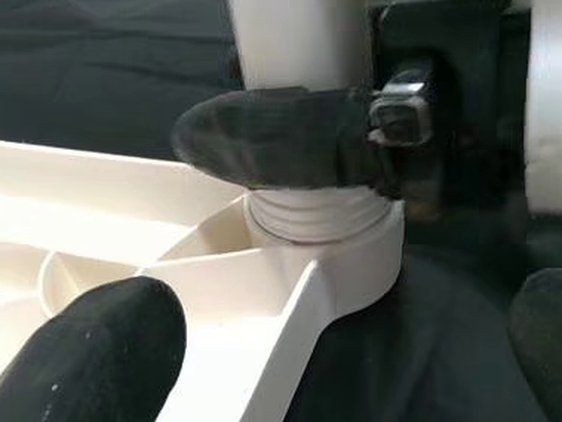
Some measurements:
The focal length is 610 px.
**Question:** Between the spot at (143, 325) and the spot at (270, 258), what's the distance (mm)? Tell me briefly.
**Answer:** approx 120 mm

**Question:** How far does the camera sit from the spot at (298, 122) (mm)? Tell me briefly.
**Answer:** Looks like 156 mm.

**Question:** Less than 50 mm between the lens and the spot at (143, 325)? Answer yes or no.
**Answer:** no

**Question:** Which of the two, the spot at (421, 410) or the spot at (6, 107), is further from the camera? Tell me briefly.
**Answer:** Looks like the spot at (6, 107).

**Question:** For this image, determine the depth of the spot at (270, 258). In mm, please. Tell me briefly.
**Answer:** Looks like 203 mm.

